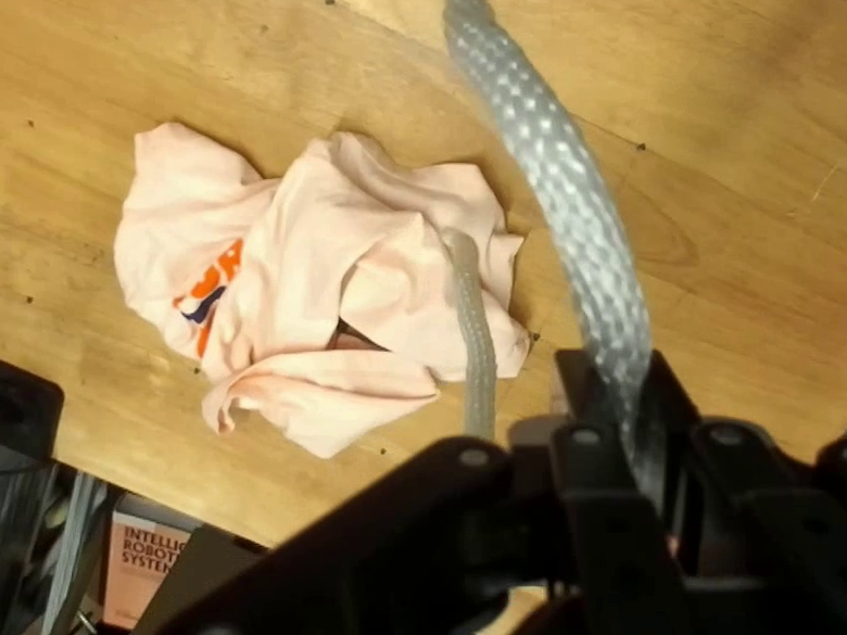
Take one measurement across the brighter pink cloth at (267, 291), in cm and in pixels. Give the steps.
True span ~ 27.1 cm
Edges: (121, 283), (507, 305)
Apparent span = sqrt((507 - 121)**2 + (305 - 283)**2) = 387 px
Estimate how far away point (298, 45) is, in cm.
50.4
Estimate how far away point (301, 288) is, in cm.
51.9
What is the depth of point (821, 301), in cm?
53.0
